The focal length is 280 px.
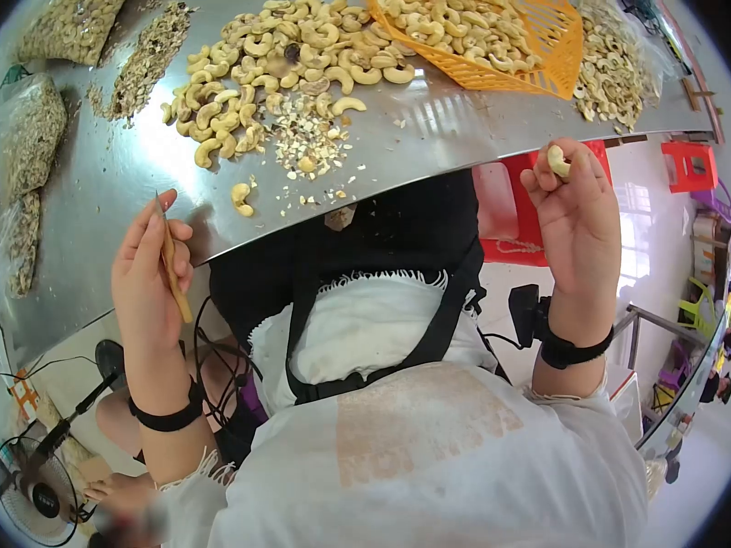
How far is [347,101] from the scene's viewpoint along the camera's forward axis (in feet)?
0.67

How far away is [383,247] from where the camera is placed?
373 millimetres

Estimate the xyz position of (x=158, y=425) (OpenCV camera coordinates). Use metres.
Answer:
(-0.190, 0.142, 0.180)

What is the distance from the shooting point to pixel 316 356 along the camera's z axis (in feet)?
0.86

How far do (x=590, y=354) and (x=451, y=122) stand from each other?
236 mm

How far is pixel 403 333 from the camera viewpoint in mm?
263

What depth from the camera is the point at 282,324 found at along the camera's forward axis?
328 millimetres

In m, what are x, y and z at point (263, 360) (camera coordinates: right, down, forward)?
(-0.128, 0.110, 0.327)

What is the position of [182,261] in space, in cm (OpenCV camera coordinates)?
(-14.5, -1.0, 18.9)

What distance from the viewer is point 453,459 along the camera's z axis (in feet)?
0.42

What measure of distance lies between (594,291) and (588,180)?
77mm

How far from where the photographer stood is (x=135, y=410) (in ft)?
0.55

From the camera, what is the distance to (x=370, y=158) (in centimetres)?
21.7

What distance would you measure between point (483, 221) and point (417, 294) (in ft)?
2.22

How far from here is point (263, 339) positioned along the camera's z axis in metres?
0.33
